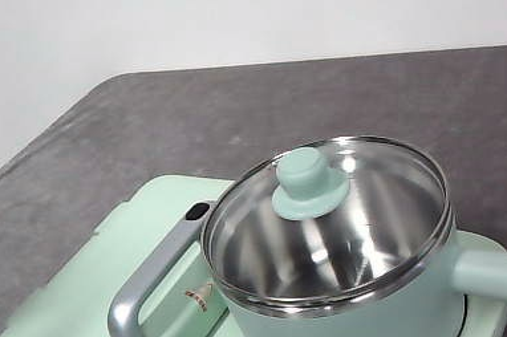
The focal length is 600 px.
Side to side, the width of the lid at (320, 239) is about 97 mm.
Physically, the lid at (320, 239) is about 155 mm in length.
